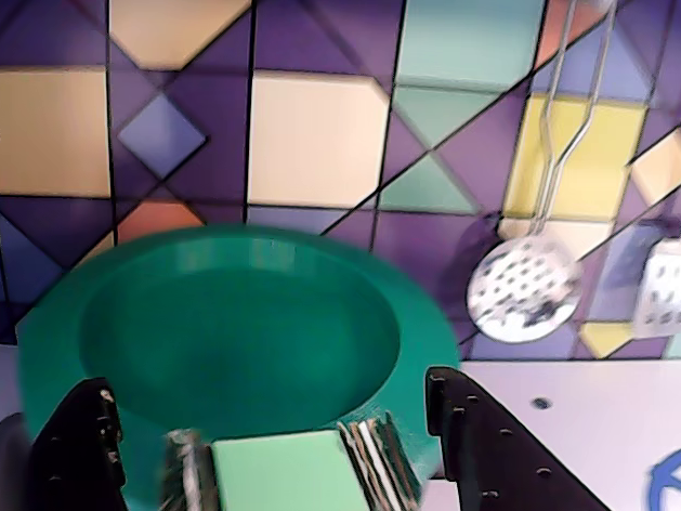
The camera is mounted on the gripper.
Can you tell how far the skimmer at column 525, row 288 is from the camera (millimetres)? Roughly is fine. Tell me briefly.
Roughly 347 millimeters.

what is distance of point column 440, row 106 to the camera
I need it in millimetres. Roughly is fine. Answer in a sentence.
That's 314 millimeters.

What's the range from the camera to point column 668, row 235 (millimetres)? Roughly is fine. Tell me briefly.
Close to 361 millimeters.

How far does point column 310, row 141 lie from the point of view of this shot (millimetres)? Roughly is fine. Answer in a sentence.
Point column 310, row 141 sits about 317 millimeters away.

